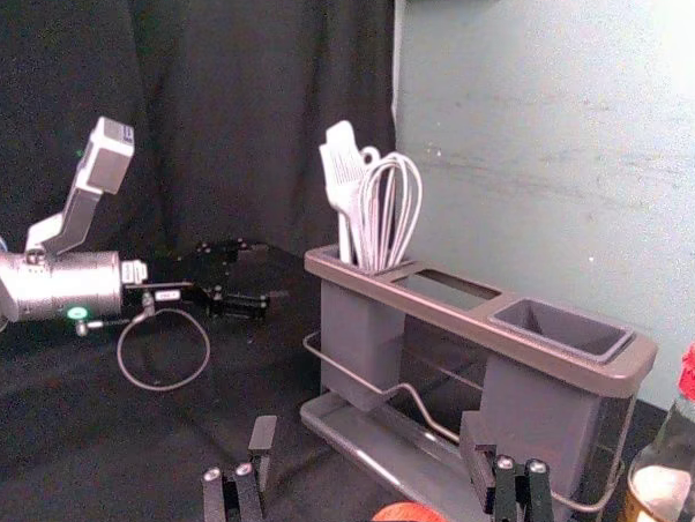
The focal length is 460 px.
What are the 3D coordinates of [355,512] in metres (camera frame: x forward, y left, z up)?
(0.325, -0.005, -0.181)

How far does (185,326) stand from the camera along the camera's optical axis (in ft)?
1.745

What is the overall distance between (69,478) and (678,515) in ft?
1.331

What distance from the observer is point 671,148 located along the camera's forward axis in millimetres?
638

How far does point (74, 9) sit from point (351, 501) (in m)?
0.698

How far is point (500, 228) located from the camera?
860 millimetres

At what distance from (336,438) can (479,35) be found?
2.403 feet

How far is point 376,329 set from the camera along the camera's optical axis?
13.27 inches

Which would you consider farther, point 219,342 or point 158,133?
point 158,133

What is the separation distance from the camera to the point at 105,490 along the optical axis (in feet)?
1.124

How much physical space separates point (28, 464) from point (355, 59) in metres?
0.803

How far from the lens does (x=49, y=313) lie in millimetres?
364

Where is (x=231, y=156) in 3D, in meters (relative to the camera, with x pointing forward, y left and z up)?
(0.805, 0.207, 0.186)

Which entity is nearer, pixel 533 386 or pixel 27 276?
pixel 533 386

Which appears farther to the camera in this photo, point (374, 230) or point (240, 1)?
point (240, 1)

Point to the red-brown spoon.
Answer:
(411, 515)

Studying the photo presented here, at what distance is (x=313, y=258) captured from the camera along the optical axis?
0.352 m

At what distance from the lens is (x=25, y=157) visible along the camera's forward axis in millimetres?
623
